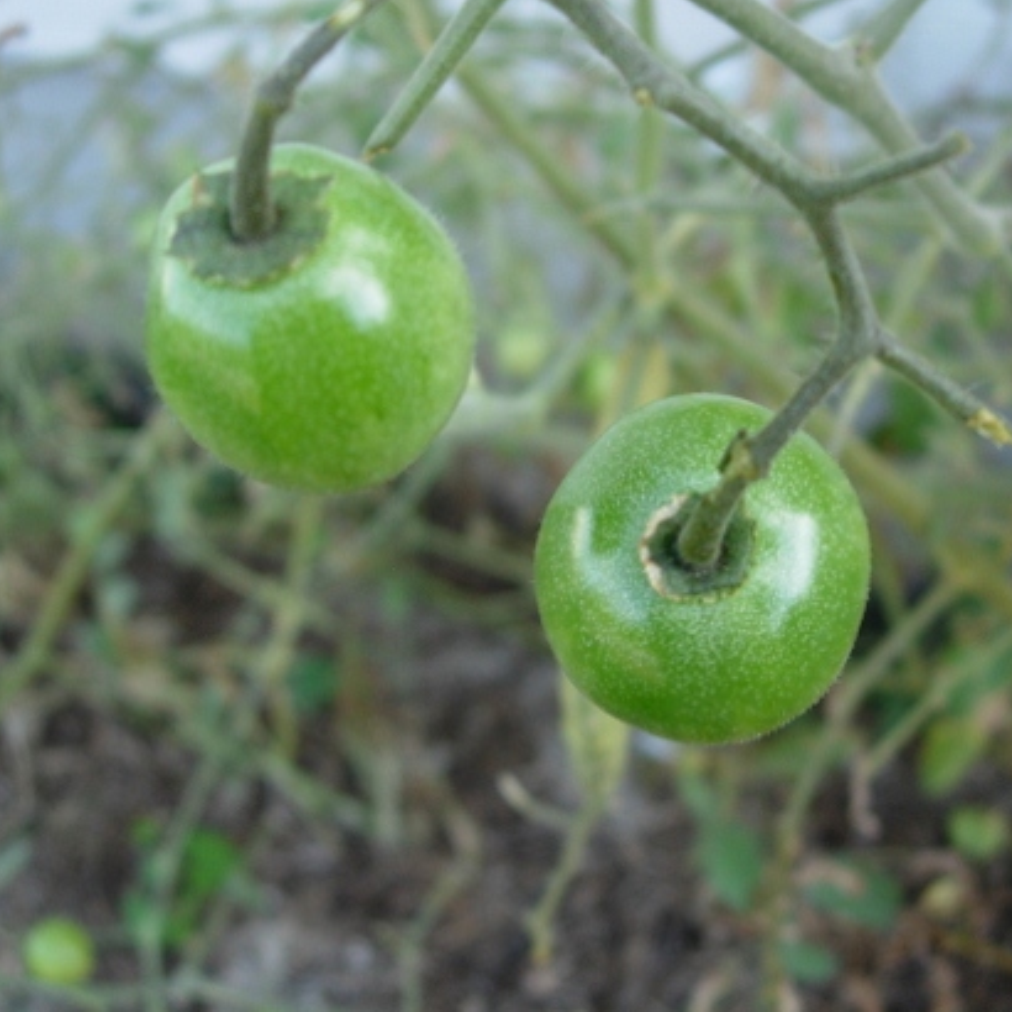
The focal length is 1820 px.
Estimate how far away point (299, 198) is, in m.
0.174
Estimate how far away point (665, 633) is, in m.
0.179
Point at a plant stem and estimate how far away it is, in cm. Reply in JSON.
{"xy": [312, 53], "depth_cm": 14.8}
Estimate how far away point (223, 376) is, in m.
0.174
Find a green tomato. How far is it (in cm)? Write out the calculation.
Location: (721, 623)
Endpoints: (578, 462), (823, 692)
Span in the image = √((823 − 578)² + (692 − 462)²) = 336 px
Actual span ≈ 3.3 cm
Distance from the camera = focal length × actual span ÷ span in the image = 1820 × 3.3 ÷ 336 = 17.9 cm
